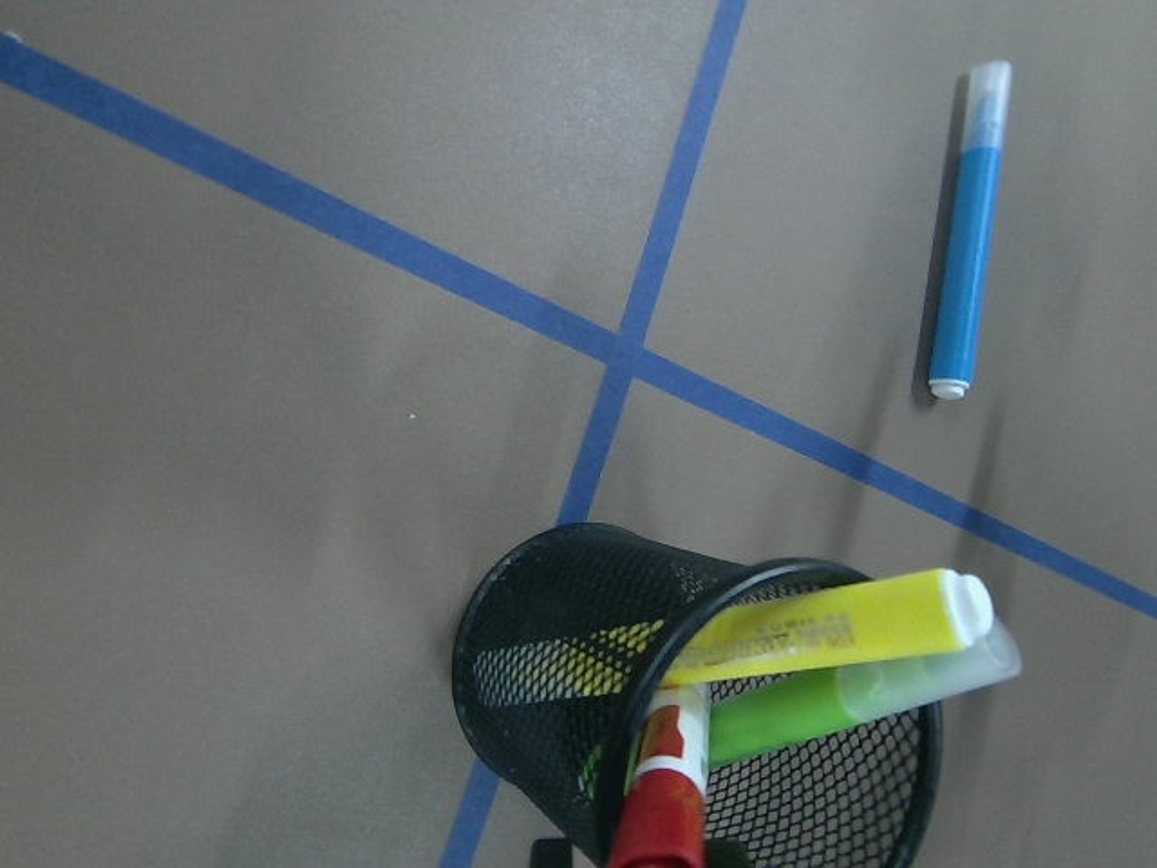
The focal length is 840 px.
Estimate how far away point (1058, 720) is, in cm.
37.5
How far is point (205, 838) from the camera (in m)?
0.210
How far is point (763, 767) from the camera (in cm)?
22.8
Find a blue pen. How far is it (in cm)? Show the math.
Position in the image: (982, 140)
Opposite edges: (948, 397), (993, 62)
Span in the image = sqrt((993 - 948)**2 + (397 - 62)**2) = 338 px
Actual span ~ 13.7 cm
Distance = focal length * actual span / span in the image = 840 * 13.7 / 338 = 34.0 cm
